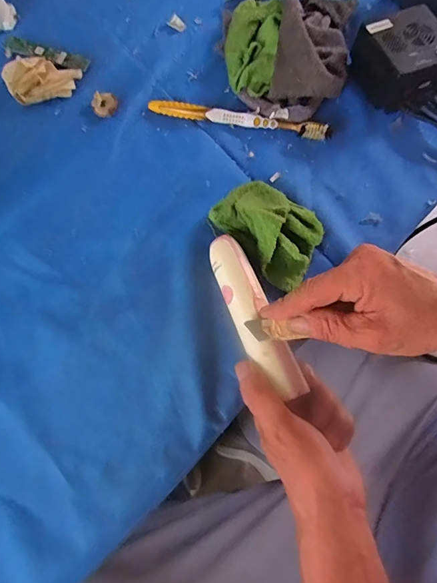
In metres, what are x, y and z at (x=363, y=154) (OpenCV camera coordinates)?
(0.143, -0.135, 0.381)

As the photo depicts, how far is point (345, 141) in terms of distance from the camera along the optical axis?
38.4 centimetres

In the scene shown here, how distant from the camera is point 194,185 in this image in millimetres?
364

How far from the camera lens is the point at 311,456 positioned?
0.255 meters

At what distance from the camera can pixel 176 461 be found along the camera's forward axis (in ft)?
0.962

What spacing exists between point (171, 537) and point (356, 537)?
20.7 cm

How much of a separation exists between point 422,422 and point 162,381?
25.7cm

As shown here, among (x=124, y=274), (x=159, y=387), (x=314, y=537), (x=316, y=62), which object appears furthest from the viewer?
(x=316, y=62)

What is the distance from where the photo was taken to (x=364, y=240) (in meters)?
0.353

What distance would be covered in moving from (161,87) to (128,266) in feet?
0.687

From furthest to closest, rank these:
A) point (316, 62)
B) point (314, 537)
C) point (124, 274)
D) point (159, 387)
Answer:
point (316, 62), point (124, 274), point (159, 387), point (314, 537)

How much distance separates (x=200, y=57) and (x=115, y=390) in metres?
0.360

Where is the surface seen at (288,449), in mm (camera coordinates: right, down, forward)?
(47, 107, 258)

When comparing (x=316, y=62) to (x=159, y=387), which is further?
(x=316, y=62)

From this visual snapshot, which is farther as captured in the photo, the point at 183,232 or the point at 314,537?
the point at 183,232

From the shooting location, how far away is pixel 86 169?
0.369 m

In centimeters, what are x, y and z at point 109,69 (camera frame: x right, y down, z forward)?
(-11.8, -24.0, 41.9)

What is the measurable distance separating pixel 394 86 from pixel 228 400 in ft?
1.113

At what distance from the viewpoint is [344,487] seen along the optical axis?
0.848ft

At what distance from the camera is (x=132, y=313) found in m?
0.329

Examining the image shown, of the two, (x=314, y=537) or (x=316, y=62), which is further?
(x=316, y=62)

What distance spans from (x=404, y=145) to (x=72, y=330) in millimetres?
360

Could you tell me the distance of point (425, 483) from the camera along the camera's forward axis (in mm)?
326
